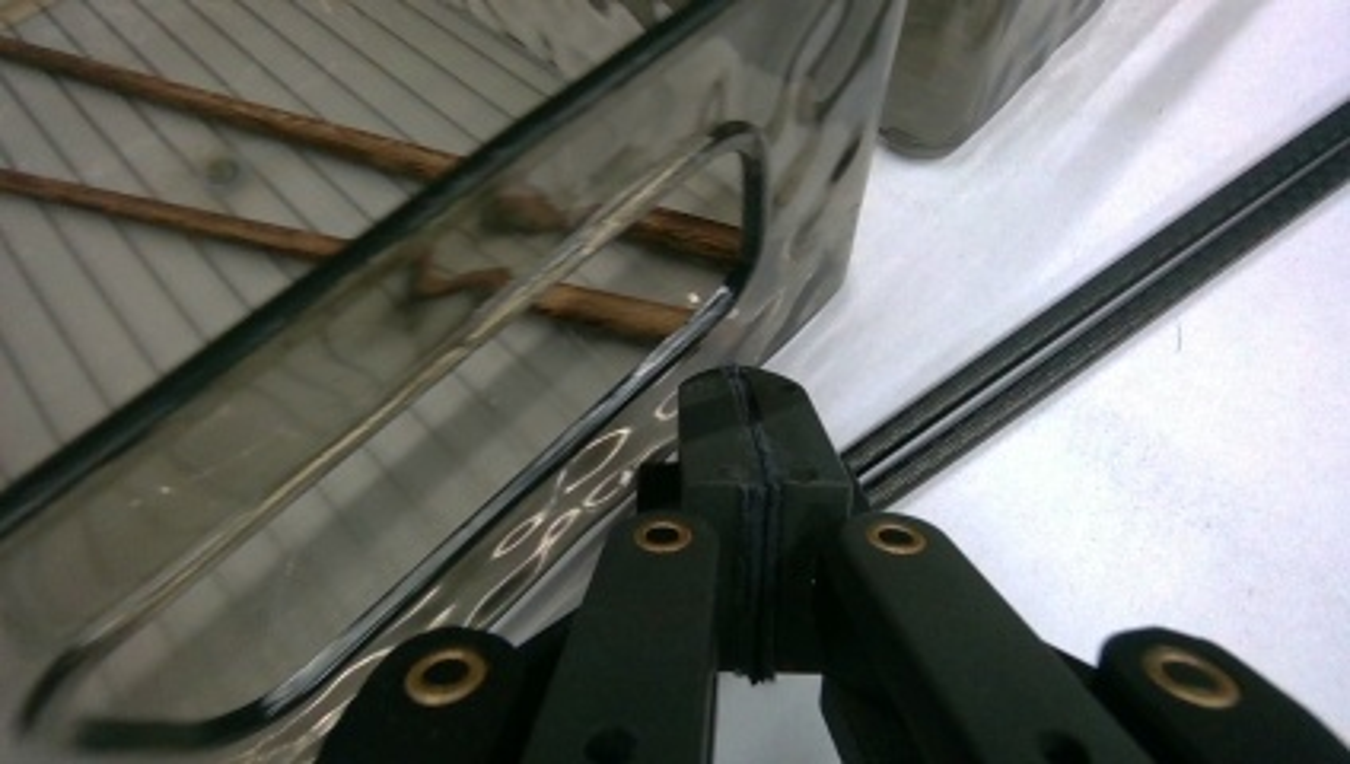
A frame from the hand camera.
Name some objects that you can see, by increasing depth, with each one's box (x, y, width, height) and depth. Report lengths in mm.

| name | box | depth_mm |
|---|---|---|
| black plastic strip | [844, 102, 506, 407] | 119 |
| brown wooden stick | [417, 267, 277, 74] | 130 |
| brown wooden stick | [0, 35, 742, 232] | 137 |
| brown wooden stick | [0, 169, 347, 92] | 149 |

